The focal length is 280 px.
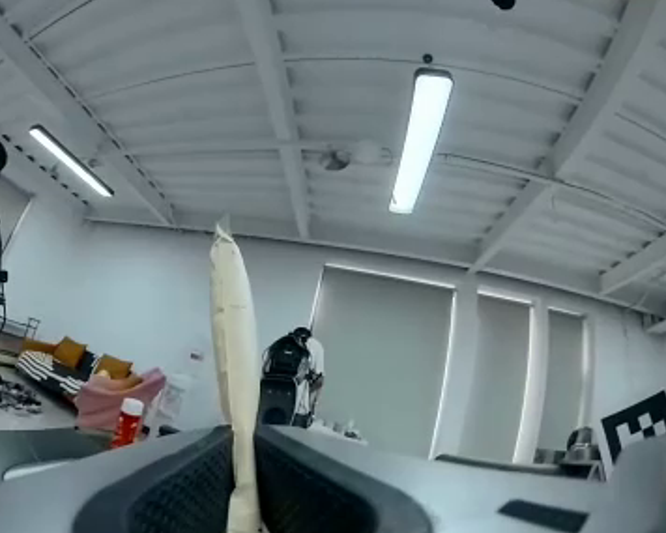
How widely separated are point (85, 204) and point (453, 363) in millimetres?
5790

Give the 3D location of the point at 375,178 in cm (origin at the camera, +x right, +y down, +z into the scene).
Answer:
(38.6, -77.0, 254.7)

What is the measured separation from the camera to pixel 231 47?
4.860 feet

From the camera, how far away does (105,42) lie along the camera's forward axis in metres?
1.275

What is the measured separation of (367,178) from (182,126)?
1.691 metres

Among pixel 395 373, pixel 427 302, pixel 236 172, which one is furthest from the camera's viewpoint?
pixel 427 302

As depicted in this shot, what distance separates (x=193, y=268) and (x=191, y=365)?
135.8 centimetres

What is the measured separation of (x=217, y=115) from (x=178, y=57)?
0.556 metres

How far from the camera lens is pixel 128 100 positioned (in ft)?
5.858

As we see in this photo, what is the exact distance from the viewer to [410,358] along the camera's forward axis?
313.9 centimetres

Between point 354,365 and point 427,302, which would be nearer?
point 354,365

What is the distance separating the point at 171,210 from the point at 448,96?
337.5 centimetres

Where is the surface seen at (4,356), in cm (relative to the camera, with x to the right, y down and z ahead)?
(-404.0, 110.7, 188.7)

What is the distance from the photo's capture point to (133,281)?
3.217m

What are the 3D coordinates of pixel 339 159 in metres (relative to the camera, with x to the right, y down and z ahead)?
(0.062, -0.701, 1.870)

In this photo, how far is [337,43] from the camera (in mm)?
1471

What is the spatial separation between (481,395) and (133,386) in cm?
358.3

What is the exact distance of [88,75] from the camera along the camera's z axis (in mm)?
1491

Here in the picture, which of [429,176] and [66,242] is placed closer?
[429,176]

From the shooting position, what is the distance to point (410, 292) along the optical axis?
11.295 ft

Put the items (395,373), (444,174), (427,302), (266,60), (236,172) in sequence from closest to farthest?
1. (266,60)
2. (444,174)
3. (236,172)
4. (395,373)
5. (427,302)

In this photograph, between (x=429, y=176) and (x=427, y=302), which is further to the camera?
(x=427, y=302)

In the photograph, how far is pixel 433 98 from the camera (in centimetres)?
138.5
